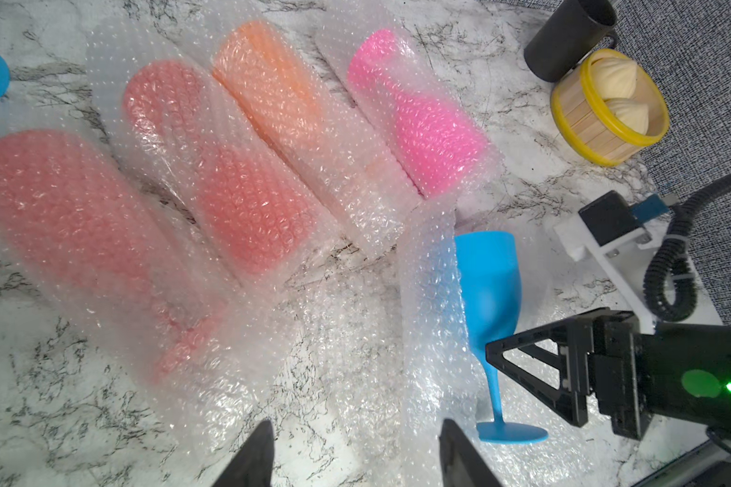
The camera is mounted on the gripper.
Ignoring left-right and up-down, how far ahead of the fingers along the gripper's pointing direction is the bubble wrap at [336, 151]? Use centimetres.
The forward offset of the bubble wrap at [336, 151] from the gripper's fingertips along the tool axis is 22.2 centimetres.
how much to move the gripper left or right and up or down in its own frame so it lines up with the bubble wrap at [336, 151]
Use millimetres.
To line the gripper up with the bubble wrap at [336, 151] in its own frame, it should move 12 millimetres left and 40 millimetres up.
